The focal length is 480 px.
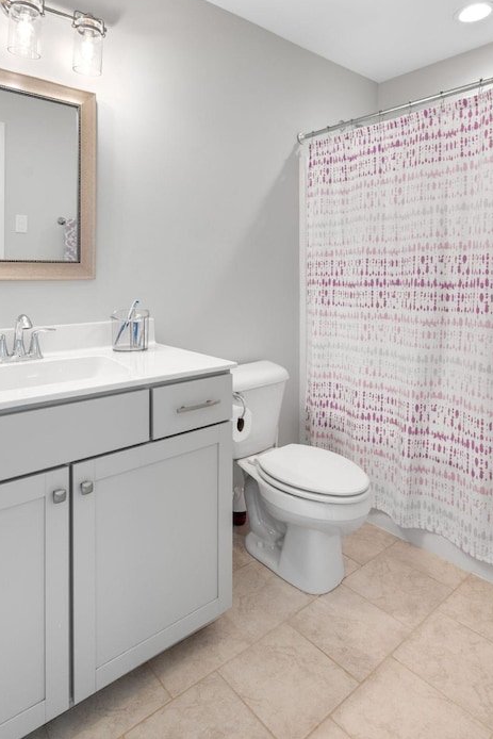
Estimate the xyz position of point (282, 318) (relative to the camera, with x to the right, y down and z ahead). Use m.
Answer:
(0.18, -0.26, 2.45)

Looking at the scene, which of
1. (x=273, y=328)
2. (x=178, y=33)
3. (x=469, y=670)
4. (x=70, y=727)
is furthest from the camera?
(x=273, y=328)

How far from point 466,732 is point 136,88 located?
2289 mm

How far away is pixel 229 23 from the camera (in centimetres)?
203

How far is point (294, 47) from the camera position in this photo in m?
2.30

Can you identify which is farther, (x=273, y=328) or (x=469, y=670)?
(x=273, y=328)

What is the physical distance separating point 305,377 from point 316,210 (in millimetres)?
856

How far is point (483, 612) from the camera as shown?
184cm

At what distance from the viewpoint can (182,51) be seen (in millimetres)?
1876

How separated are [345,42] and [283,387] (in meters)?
1.71

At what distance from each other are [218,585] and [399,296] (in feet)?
4.45

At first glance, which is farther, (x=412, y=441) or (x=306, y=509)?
(x=412, y=441)

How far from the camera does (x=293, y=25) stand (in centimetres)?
215

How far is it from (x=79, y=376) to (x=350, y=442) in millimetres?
1366

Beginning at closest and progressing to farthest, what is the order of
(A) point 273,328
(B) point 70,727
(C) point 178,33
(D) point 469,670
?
(B) point 70,727 → (D) point 469,670 → (C) point 178,33 → (A) point 273,328

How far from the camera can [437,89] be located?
2565mm

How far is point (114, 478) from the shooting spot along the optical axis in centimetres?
125

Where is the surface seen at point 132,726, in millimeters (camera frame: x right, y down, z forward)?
(-308, 952, 1316)

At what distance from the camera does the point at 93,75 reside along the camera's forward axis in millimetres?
1575

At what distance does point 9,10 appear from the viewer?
1.39 meters

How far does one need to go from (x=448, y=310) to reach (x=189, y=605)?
1442mm

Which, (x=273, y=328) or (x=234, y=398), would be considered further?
(x=273, y=328)

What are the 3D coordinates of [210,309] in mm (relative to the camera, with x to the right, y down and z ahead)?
(-164, -270, 2116)
